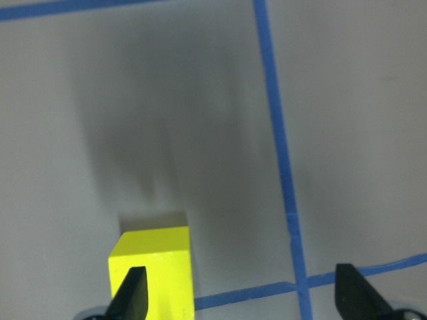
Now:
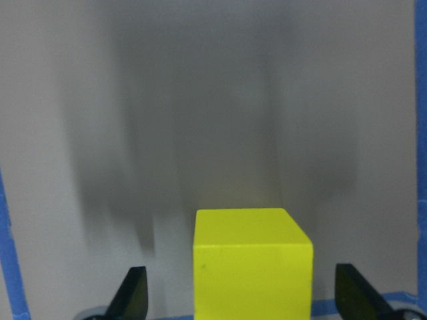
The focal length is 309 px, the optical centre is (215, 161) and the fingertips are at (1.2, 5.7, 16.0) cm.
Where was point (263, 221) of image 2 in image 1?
[166, 237]
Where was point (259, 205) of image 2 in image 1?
[171, 225]
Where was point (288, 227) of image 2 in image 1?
[180, 239]
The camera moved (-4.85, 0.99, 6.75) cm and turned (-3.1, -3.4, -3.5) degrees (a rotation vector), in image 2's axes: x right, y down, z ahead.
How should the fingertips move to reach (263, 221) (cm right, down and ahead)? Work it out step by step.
Same point in image 1: (166, 237)
Lens distortion: small
Corrected for the turn = (166, 237) rotated by (3.1, 3.4, 3.5) degrees = (181, 216)
Disparity in x = 181 - 263 = -82 px
Pixels from centre = 181 - 215 = -34 px
Depth = (focal length * move right - pixels from centre * move ahead) / disparity = (309 * (-4.85) - (-34) * 6.75) / (-82) = (-1498.65 - (-229.5)) / (-82) = -1269.15 / (-82) = 15.5 cm
Right of the camera = (x - centre x) * depth / focal length = (263 - 215) * 15.5 / 309 = 2.4 cm
Down from the camera = (y - centre y) * depth / focal length = (221 - 161) * 15.5 / 309 = 3.0 cm
Offset = (right, down, depth) - fingertips = (2.4, 3.0, 15.5) - (1.2, 5.7, 16.0) = (1.2, -2.7, -0.5) cm
Between the fingers? no
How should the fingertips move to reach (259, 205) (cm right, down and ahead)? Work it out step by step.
Same point in image 1: (171, 225)
Lens distortion: small
Corrected for the turn = (171, 225) rotated by (3.1, 3.4, 3.5) degrees = (187, 205)
Disparity in x = 187 - 259 = -72 px
Pixels from centre = 187 - 215 = -28 px
Depth = (focal length * move right - pixels from centre * move ahead) / disparity = (309 * (-4.85) - (-28) * 6.75) / (-72) = (-1498.65 - (-189)) / (-72) = -1309.65 / (-72) = 18.2 cm
Right of the camera = (x - centre x) * depth / focal length = (259 - 215) * 18.2 / 309 = 2.6 cm
Down from the camera = (y - centre y) * depth / focal length = (205 - 161) * 18.2 / 309 = 2.6 cm
Offset = (right, down, depth) - fingertips = (2.6, 2.6, 18.2) - (1.2, 5.7, 16.0) = (1.4, -3.1, 2.2) cm
Between the fingers? no
